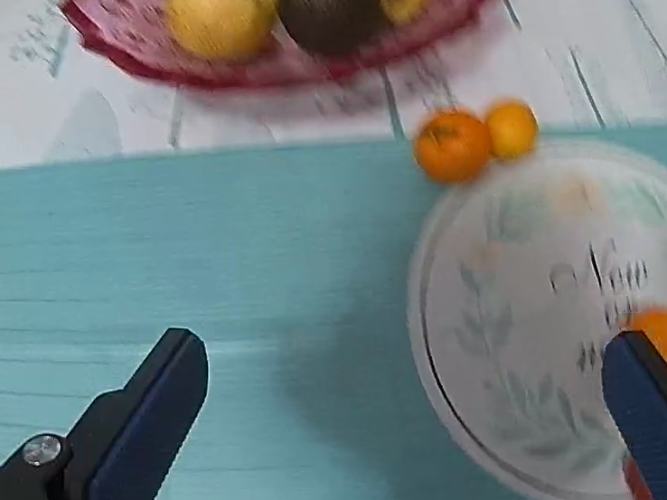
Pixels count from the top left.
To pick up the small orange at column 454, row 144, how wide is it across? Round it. 4 centimeters.
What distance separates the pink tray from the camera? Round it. 29 centimeters.
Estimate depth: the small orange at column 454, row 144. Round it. 27 centimeters.
